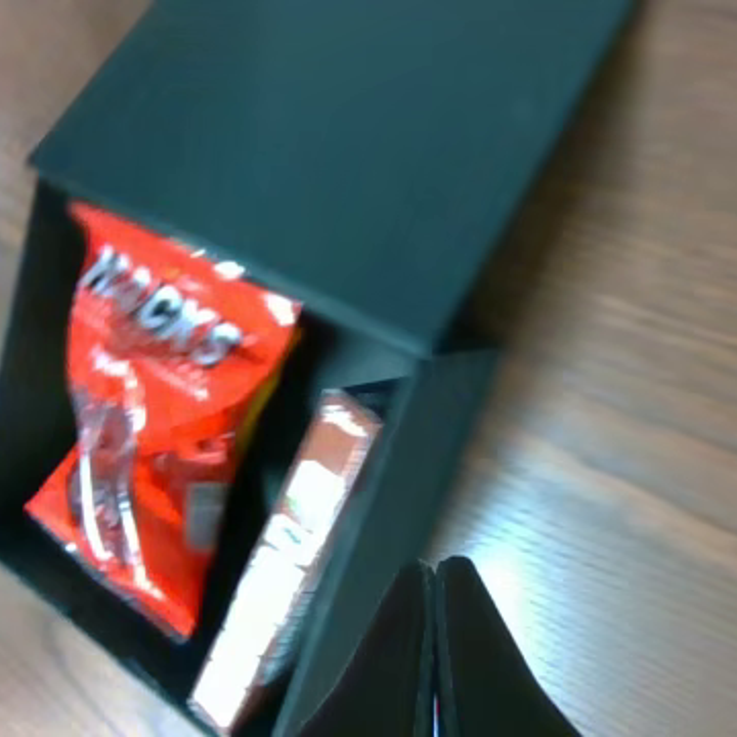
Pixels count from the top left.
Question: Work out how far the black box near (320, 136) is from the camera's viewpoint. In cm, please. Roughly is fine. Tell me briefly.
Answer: About 25 cm.

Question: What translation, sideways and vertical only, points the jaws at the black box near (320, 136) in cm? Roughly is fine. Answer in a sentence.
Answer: Move 4 cm left and 5 cm up to align with the black box near (320, 136).

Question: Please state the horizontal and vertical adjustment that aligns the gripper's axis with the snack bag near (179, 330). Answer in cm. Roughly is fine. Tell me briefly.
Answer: You'd move 10 cm left and 3 cm down.

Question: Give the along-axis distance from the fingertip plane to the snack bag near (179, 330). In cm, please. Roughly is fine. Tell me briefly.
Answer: It's 17 cm.

